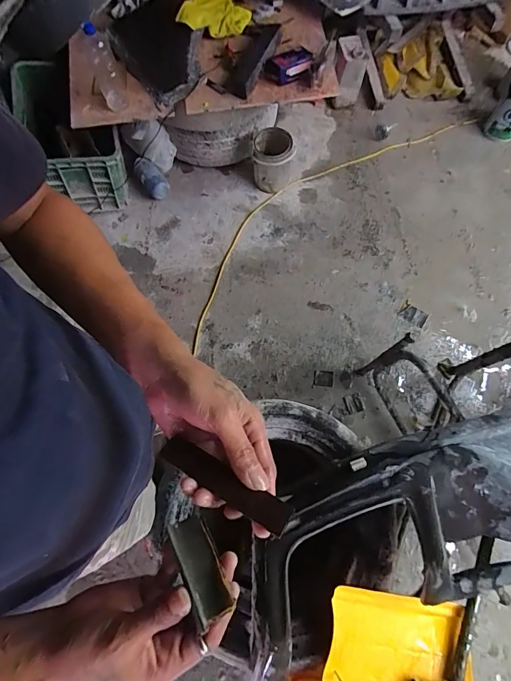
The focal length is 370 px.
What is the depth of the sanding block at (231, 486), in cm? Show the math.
Endpoints: (165, 445), (287, 524)
Real size ≈ 11.6 cm
Size in the image = √((287 − 165)² + (524 − 445)²) = 145 px
Depth = focal length × real size ÷ size in the image = 370 × 11.6 ÷ 145 = 29.6 cm
